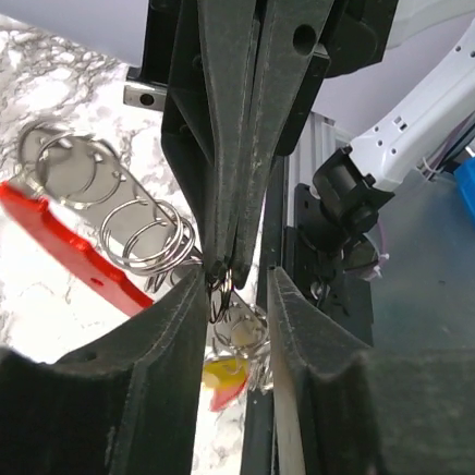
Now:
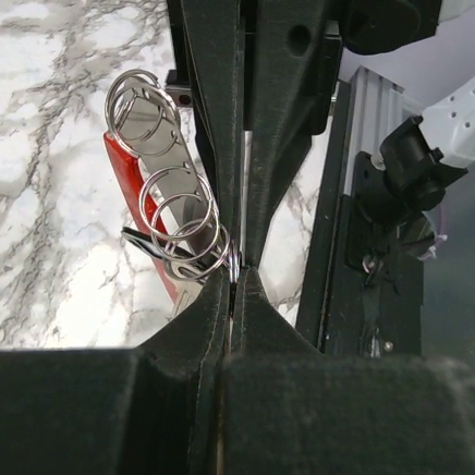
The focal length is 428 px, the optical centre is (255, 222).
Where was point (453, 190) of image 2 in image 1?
[389, 211]
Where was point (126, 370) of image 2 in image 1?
on the gripper
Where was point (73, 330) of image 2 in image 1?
hidden
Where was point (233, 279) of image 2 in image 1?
moved
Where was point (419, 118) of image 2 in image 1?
[349, 148]
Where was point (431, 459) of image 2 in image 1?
on the gripper
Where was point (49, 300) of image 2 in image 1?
out of view
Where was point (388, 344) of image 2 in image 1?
hidden
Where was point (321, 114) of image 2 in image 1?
moved
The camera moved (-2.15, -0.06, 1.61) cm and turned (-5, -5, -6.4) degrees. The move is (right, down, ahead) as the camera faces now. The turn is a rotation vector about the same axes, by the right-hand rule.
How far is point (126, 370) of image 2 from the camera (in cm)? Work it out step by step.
Same point in image 1: it moves with the camera, so can't triangulate
Depth ≈ 3.5 cm
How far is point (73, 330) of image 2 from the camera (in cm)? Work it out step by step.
Same point in image 1: hidden, so can't triangulate
Depth ≈ 36.5 cm
